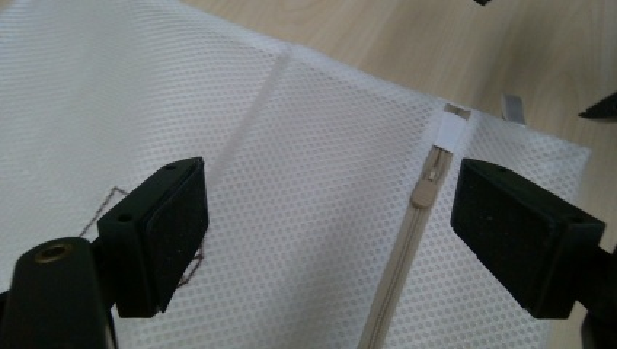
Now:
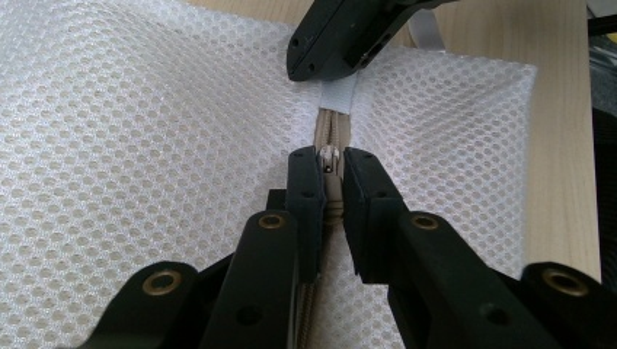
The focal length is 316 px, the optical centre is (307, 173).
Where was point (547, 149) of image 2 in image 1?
[599, 201]
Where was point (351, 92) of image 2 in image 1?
[450, 138]
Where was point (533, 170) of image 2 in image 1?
hidden
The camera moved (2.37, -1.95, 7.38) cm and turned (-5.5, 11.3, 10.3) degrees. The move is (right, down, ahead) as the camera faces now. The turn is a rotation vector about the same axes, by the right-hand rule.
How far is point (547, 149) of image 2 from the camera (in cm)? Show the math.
Same point in image 1: (599, 201)
Lens distortion: small
Without the rotation = (599, 201) rotated by (5.5, -11.3, -10.3) degrees = (499, 129)
Disparity in x = 499 − 547 = -48 px
Pixels from centre = 499 − 307 = 192 px
Depth = (focal length × move right − pixels from centre × move ahead) / disparity = (316 × 2.37 − 192 × 7.38) / (-48) = (748.92 − 1416.96) / (-48) = -668.04 / (-48) = 13.9 cm
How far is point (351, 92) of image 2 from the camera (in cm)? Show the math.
Same point in image 1: (450, 138)
Lens distortion: small
Without the rotation = (450, 138) rotated by (5.5, -11.3, -10.3) degrees = (372, 92)
Disparity in x = 372 − 351 = 21 px
Pixels from centre = 372 − 307 = 65 px
Depth = (focal length × move right − pixels from centre × move ahead) / disparity = (316 × 2.37 − 65 × 7.38) / 21 = (748.92 − 479.7) / 21 = 269.22 / 21 = 12.8 cm
